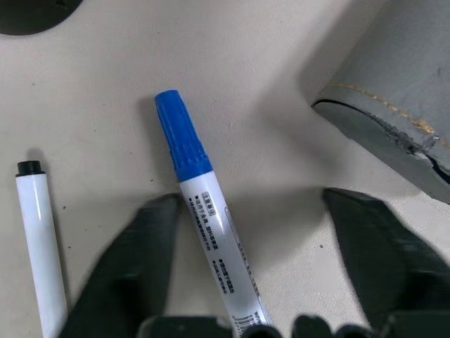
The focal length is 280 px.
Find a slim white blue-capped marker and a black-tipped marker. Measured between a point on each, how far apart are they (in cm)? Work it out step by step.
Slim white blue-capped marker: at (204, 229), depth: about 10.0 cm
Black-tipped marker: at (41, 239), depth: about 10.5 cm
Difference across the image: about 6.3 cm
Depth difference = 10.5 - 10.0 = 0.5 cm
Total distance = sqrt(difference across the image^2 + depth difference^2) = sqrt(6.3^2 + 0.5^2) = 6.3 cm
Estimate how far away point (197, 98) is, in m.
0.111
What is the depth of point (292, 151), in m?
0.108
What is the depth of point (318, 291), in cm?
10.7
